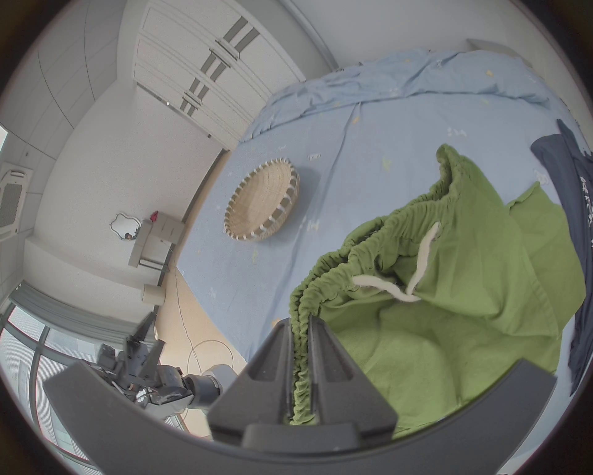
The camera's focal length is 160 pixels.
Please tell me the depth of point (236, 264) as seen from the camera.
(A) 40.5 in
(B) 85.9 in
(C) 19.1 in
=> C
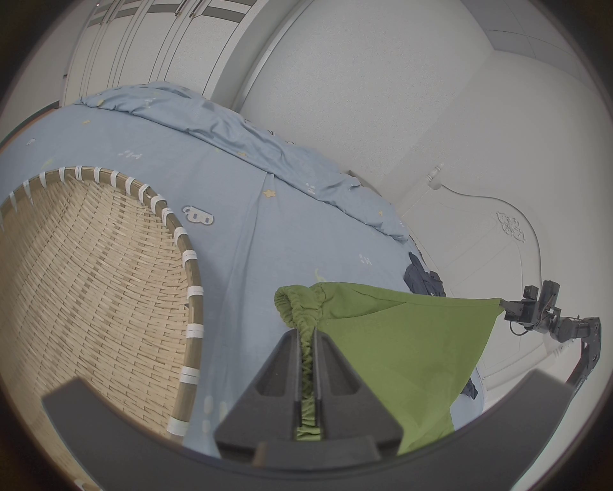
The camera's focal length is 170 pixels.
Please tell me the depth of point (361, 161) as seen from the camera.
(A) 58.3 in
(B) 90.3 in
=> A
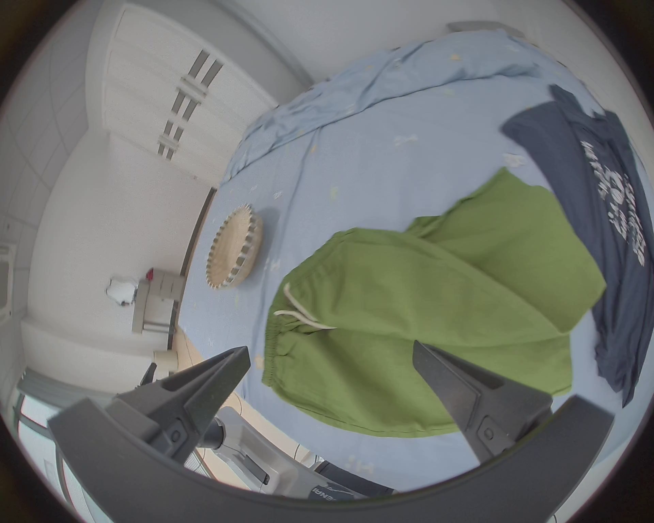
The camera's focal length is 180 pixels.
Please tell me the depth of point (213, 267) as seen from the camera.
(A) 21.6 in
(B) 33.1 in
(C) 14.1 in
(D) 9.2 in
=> A
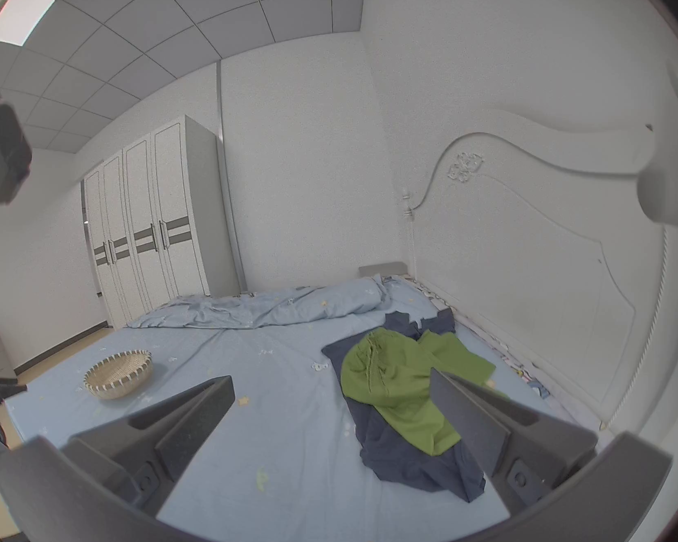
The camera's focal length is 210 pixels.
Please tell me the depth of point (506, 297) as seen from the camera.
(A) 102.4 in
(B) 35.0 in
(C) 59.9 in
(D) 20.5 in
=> D
